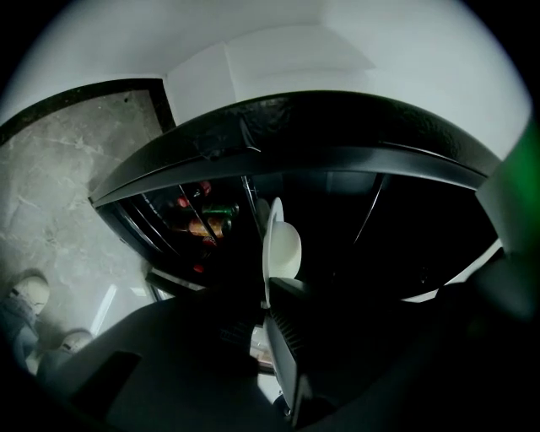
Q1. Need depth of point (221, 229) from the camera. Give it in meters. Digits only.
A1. 0.312

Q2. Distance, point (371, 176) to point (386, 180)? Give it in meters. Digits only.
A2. 0.067

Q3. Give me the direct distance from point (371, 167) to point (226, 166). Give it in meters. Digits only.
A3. 0.074

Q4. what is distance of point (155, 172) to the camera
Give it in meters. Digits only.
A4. 0.073

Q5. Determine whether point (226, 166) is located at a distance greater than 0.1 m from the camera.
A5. no

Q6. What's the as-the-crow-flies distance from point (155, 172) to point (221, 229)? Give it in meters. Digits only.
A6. 0.251

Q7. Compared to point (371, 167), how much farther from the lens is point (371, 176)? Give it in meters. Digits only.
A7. 0.266

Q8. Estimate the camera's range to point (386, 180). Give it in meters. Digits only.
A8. 0.320

